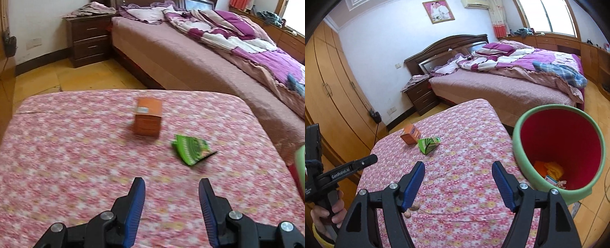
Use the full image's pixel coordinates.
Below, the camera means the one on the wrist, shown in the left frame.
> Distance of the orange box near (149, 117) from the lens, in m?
That's 0.269 m.
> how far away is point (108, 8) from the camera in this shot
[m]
Approximately 1.476 m.
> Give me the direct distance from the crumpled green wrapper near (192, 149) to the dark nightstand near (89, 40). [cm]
Close to 166.1 cm.
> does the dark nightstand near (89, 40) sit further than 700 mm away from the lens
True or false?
true
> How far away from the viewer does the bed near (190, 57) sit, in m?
Maybe 0.936 m.
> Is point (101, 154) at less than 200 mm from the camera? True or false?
false
